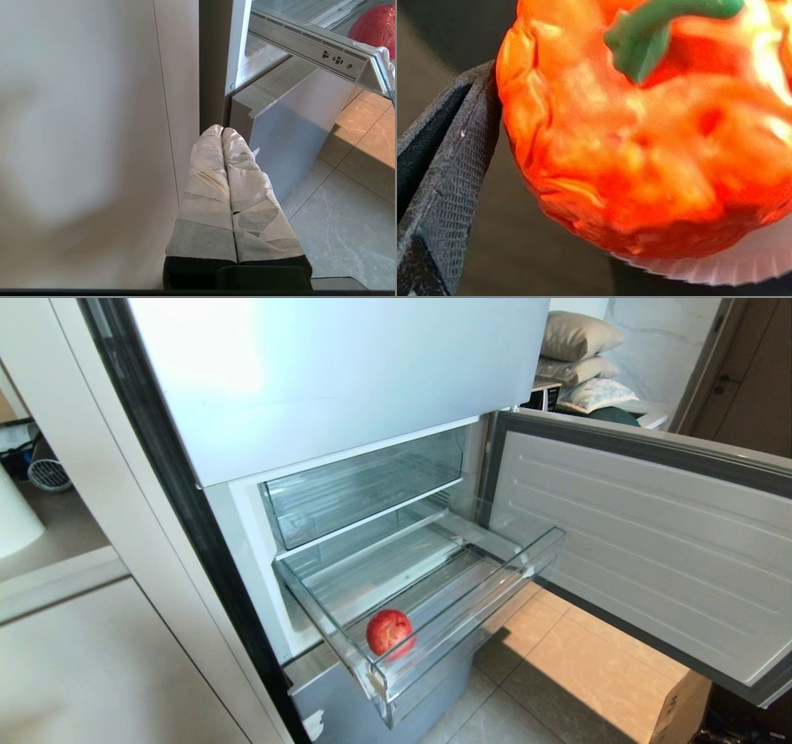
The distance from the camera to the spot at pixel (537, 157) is 0.099 m.
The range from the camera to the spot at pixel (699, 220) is 0.091 m.
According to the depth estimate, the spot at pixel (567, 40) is 0.092 m from the camera.
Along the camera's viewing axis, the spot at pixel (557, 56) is 0.092 m out.
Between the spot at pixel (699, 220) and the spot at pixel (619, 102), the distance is 0.024 m.
